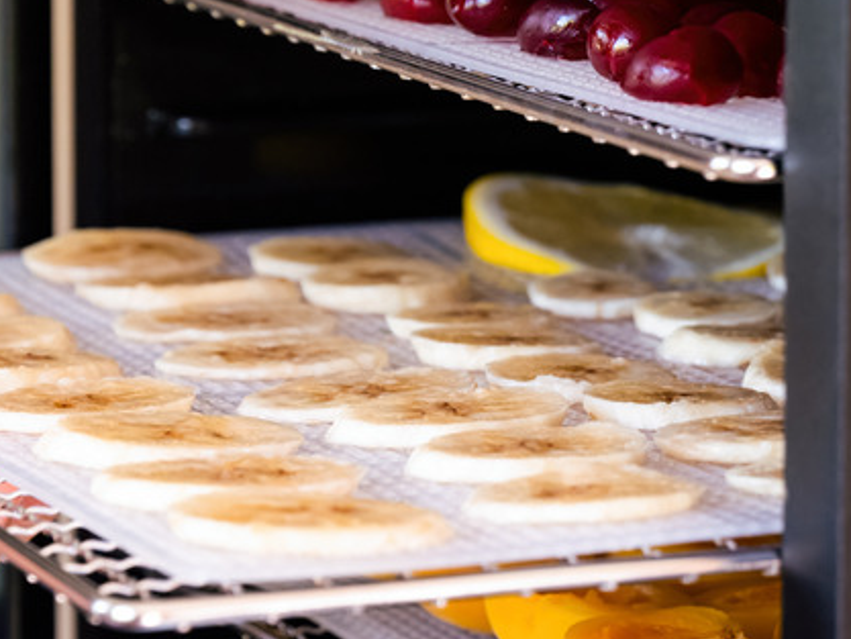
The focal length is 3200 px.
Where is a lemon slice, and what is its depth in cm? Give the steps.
Pixel: (613, 231)
Endpoints: (462, 211), (780, 248)
Size in the image = √((780 - 462)² + (248 - 211)²) = 320 px
Actual size ≈ 6.7 cm
Distance from the camera = focal length · actual size / size in the image = 3200 · 6.7 / 320 = 67.0 cm
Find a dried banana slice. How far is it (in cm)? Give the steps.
Pixel: (307, 525)
Endpoints: (170, 519), (452, 531)
Size in the image = √((452 - 170)² + (531 - 519)²) = 282 px
Actual size ≈ 4.1 cm
Distance from the camera = focal length · actual size / size in the image = 3200 · 4.1 / 282 = 46.5 cm
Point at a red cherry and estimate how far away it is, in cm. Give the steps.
Pixel: (686, 68)
Endpoints: (623, 74), (741, 62)
Size in the image = √((741 - 623)² + (74 - 62)²) = 119 px
Actual size ≈ 1.8 cm
Distance from the camera = focal length · actual size / size in the image = 3200 · 1.8 / 119 = 48.4 cm
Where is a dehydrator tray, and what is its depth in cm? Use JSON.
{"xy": [233, 582], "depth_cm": 44.7}
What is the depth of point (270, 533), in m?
0.46
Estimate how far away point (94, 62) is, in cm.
67.7
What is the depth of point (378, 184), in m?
0.71
